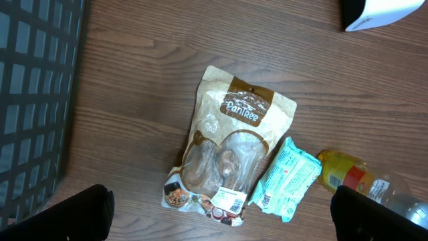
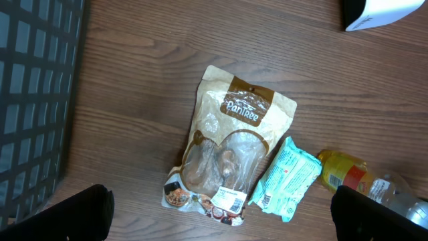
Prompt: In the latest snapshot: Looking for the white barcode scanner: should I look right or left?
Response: right

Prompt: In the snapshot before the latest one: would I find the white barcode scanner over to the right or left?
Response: right

